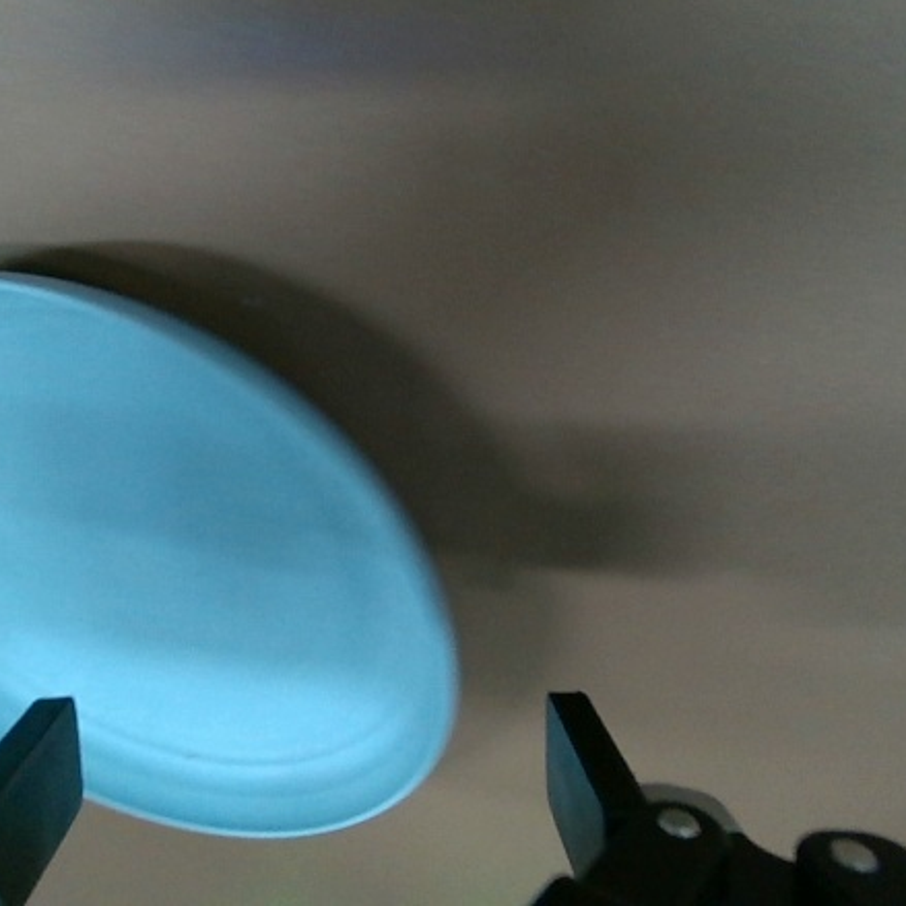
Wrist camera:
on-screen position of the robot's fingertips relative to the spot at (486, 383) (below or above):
below
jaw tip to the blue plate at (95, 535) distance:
94 mm
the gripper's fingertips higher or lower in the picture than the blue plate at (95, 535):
lower
